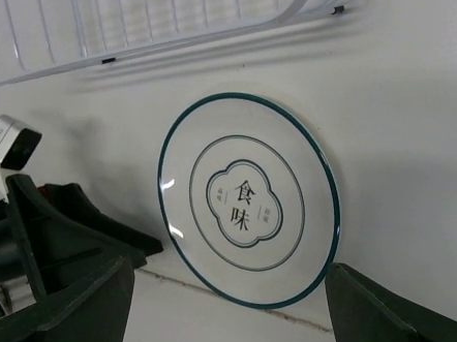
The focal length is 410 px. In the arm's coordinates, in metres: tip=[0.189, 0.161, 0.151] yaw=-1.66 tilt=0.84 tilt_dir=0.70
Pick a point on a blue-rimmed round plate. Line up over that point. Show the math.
Blue-rimmed round plate: at (250, 198)
Where the gripper would land: (379, 187)
Offset right in the image ≈ -0.102 m
Offset up in the image ≈ -0.024 m
Image right, in the arm's axes = (cos(yaw), sin(yaw)) = (cos(-1.66), sin(-1.66)) = (-0.089, -0.996)
Image up, in the arm's axes = (-sin(yaw), cos(yaw)) = (0.996, -0.089)
Move = offset right × image right + offset up × image up = -0.102 × (-0.089, -0.996) + (-0.024) × (0.996, -0.089) = (-0.015, 0.104) m
Target = tip + move = (0.189, 0.161) + (-0.015, 0.104) = (0.174, 0.265) m
Distance to move = √((-0.015)² + 0.104²) = 0.105 m
Already lined up (within 0.02 m)? 0.105 ≥ 0.02, so no
